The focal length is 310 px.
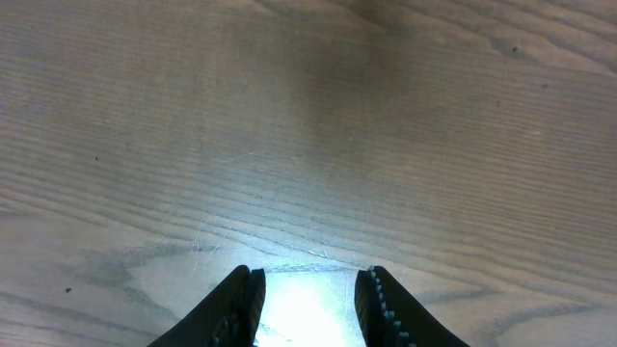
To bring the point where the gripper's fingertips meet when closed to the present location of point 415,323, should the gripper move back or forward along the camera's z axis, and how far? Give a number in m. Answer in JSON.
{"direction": "back", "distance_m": 0.034}

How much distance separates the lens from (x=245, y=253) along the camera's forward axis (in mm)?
241

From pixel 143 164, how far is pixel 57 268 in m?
0.11

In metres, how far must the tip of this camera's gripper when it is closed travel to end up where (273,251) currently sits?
0.15

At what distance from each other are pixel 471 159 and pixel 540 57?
93mm

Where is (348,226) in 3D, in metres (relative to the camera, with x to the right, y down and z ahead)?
(0.029, 0.041, 0.242)

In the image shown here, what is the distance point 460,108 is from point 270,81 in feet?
0.48

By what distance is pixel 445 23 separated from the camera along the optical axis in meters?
0.23

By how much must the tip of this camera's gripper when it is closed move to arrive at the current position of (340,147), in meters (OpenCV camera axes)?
(0.024, -0.054, 0.143)

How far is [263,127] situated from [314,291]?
5.22 inches

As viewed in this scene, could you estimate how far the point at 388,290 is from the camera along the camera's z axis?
0.250ft

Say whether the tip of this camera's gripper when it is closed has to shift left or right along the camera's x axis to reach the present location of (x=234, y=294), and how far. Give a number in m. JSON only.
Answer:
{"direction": "left", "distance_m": 0.017}

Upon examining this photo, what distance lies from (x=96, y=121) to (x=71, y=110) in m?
0.02

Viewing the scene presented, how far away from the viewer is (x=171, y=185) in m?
0.24

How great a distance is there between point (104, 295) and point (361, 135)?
235 mm

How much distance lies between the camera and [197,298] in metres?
0.24

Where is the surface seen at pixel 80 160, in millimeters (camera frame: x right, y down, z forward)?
(-175, -10, 235)

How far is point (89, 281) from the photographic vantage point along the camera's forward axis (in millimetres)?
241

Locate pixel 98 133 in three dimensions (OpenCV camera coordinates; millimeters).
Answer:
(-160, -31, 234)

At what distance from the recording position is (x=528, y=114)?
9.40 inches

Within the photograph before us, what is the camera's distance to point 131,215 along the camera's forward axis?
0.24 meters

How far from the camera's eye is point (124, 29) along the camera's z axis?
0.23 metres
